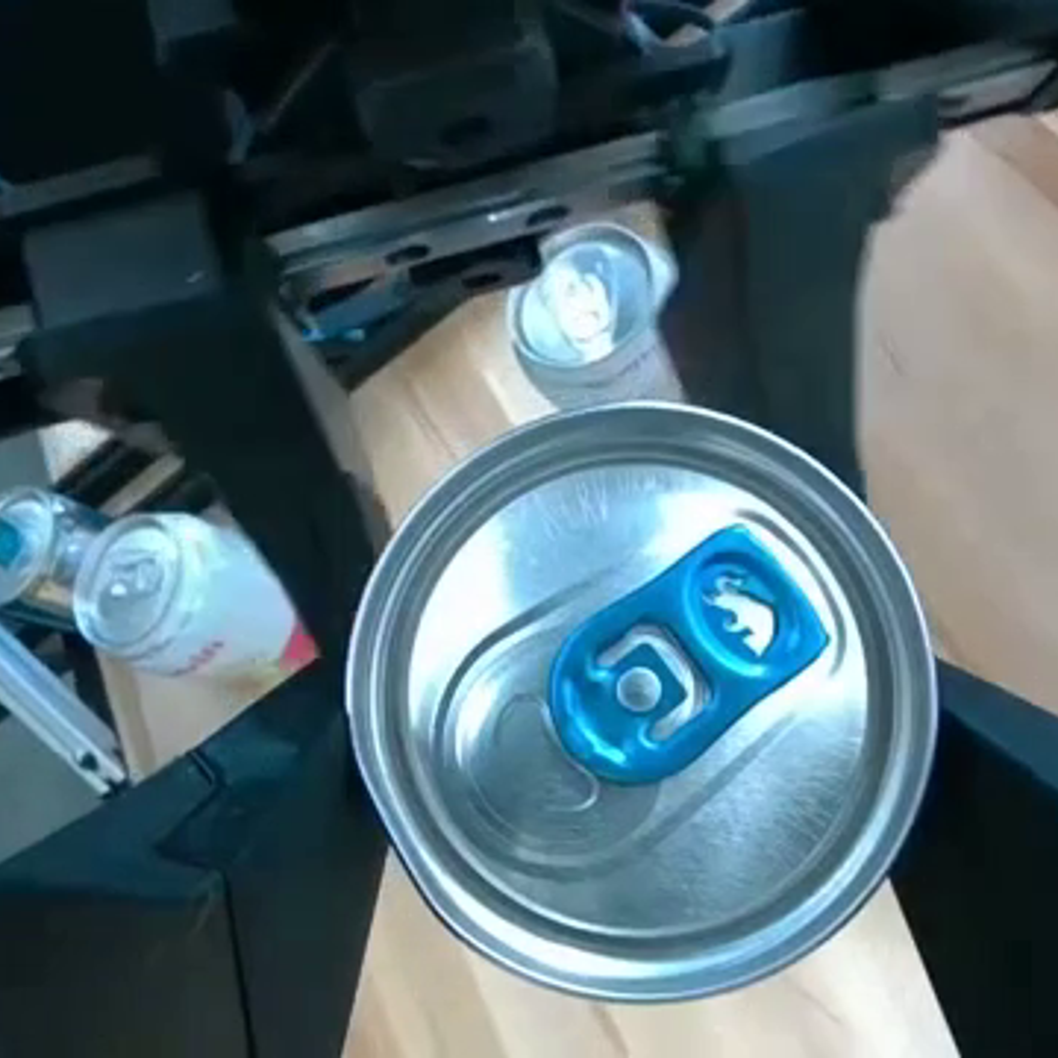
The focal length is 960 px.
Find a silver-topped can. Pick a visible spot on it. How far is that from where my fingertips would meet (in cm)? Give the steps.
Where the fingertips would meet: at (650, 688), depth ≈ 10.9 cm
Silver-topped can: at (36, 530), depth ≈ 39.6 cm
Ahead = object depth - fingertip depth = 39.6 - 10.9 = 28.7 cm
Right of the fingertips ≈ -22.6 cm
Down from the fingertips ≈ -1.6 cm
Total distance = √(ahead² + right² + down²) = √(28.7² + (-22.6)² + (-1.6)²) = 36.6 cm
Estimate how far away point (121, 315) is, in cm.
10.7
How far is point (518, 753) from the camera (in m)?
0.09
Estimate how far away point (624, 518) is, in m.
0.09
